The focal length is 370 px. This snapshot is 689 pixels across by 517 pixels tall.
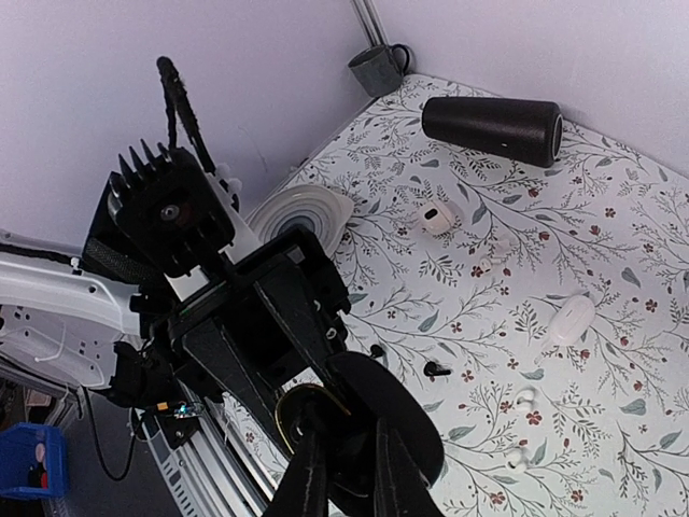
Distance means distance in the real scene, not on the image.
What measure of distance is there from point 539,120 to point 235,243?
0.434m

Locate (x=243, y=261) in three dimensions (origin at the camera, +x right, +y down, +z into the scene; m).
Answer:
(-0.051, 0.002, 0.179)

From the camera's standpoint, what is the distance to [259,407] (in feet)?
0.421

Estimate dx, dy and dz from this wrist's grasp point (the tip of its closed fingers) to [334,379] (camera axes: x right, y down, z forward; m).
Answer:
(-0.005, -0.011, 0.025)

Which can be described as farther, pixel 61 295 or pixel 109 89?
pixel 109 89

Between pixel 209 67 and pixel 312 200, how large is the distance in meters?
0.297

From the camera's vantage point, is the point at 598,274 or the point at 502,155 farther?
the point at 502,155

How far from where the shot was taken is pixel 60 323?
336 mm

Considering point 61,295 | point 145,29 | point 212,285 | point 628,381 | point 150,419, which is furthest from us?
point 150,419

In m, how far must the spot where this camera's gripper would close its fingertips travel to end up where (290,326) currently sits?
0.062

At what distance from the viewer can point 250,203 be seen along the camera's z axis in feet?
2.418

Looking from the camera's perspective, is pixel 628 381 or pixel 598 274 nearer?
pixel 628 381

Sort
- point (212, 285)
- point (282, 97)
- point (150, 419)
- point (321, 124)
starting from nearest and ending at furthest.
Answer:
point (212, 285)
point (150, 419)
point (282, 97)
point (321, 124)

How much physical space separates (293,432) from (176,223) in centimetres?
8.3

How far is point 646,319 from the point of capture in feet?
1.080

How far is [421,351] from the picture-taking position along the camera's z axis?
429 millimetres

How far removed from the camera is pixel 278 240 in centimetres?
18.4

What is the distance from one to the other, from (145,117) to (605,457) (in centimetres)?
78.4

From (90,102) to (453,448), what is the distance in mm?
688

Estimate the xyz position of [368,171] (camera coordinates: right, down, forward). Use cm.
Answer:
(3.9, -14.5, 61.7)

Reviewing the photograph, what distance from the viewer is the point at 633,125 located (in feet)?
1.338

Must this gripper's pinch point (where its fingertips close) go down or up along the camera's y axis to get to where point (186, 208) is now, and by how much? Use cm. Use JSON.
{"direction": "up", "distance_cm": 6.9}

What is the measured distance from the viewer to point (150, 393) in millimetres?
475

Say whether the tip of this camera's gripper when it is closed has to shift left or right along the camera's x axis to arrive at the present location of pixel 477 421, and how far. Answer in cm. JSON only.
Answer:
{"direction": "right", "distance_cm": 14.5}

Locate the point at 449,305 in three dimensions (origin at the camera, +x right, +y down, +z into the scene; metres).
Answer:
(0.130, 0.061, 0.445)

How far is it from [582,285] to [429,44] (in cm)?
52.3

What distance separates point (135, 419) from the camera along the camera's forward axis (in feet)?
1.753
